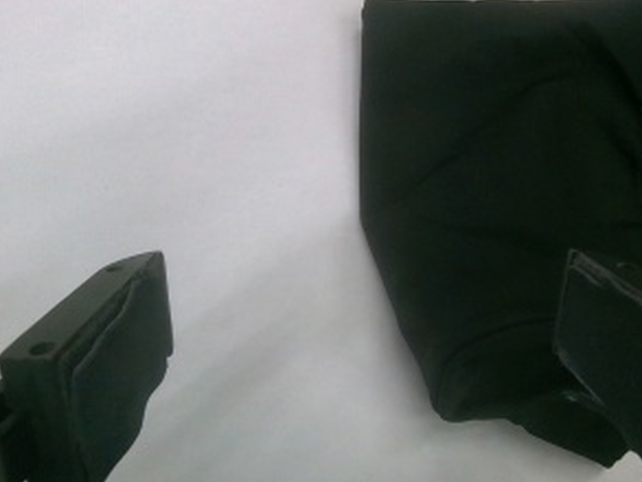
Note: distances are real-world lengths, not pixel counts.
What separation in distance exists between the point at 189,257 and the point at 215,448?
6.2cm

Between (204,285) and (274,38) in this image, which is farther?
(274,38)

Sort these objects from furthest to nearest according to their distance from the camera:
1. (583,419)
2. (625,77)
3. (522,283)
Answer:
1. (625,77)
2. (522,283)
3. (583,419)

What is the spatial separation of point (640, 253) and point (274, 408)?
0.503ft

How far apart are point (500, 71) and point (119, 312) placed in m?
0.195

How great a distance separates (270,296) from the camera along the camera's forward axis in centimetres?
16.2

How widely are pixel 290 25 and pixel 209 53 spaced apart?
0.148 feet

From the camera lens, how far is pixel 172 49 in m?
0.205

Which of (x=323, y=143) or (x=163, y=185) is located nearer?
(x=163, y=185)

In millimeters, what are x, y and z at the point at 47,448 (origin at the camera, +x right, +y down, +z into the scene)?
(-38, 29, 64)

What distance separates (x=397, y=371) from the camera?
0.160 m

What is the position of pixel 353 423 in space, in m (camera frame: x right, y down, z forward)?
(0.010, 0.057, 0.148)

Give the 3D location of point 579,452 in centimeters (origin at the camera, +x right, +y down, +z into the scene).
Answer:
(8.4, 6.9, 15.4)

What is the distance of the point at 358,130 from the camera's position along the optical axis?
0.207 meters

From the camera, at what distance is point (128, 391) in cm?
7.9

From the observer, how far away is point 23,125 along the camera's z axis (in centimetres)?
17.1

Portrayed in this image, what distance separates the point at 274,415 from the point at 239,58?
151 mm

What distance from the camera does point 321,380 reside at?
0.501ft

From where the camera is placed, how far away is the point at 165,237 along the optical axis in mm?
164

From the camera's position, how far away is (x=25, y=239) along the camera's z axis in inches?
6.00

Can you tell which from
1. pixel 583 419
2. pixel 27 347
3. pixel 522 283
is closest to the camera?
pixel 27 347

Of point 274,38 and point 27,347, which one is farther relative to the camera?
point 274,38

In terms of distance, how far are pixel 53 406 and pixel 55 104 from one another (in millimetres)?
152
